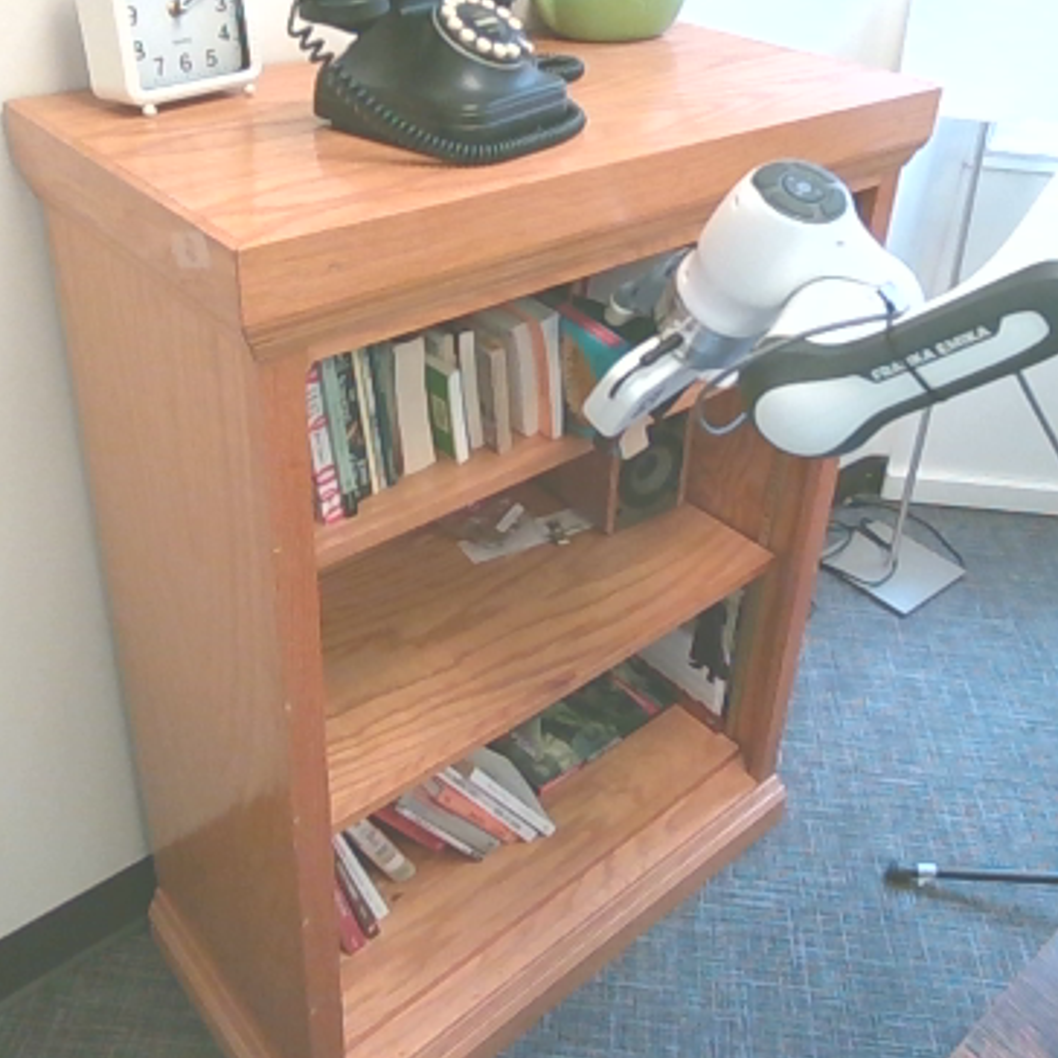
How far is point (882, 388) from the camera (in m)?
0.765
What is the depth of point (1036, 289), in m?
0.686
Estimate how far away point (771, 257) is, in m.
0.837
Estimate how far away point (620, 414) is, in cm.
94.2
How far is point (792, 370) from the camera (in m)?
0.790
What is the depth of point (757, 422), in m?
0.824
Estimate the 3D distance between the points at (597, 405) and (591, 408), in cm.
0.8
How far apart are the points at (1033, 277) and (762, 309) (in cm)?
23.0
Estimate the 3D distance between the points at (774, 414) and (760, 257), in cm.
11.7
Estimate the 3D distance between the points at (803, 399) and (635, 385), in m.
0.168
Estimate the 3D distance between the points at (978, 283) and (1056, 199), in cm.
6.6
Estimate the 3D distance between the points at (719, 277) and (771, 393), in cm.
11.3
